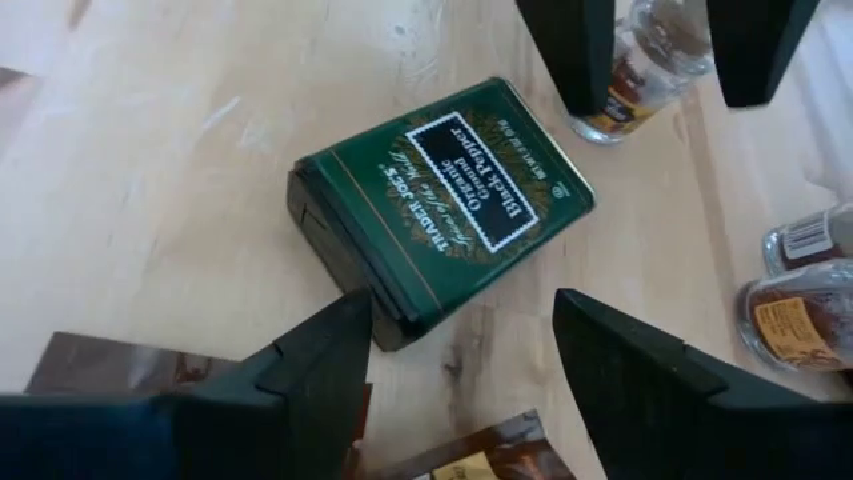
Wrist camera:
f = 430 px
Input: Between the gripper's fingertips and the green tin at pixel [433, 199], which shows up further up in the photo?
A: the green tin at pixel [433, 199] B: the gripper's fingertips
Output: A: the green tin at pixel [433, 199]
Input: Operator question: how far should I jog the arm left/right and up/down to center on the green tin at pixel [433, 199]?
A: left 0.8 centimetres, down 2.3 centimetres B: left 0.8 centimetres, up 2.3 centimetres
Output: B: left 0.8 centimetres, up 2.3 centimetres
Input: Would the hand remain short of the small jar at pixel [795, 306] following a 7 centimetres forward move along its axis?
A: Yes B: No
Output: B: No
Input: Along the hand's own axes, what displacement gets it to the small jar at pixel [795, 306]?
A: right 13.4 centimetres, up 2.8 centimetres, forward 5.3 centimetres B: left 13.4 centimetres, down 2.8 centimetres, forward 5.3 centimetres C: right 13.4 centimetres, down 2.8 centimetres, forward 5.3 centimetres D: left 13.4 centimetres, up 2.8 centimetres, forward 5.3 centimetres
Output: C: right 13.4 centimetres, down 2.8 centimetres, forward 5.3 centimetres
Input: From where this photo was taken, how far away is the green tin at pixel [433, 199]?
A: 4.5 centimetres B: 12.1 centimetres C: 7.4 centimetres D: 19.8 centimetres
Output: B: 12.1 centimetres
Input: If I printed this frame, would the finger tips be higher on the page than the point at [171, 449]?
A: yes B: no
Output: A: yes
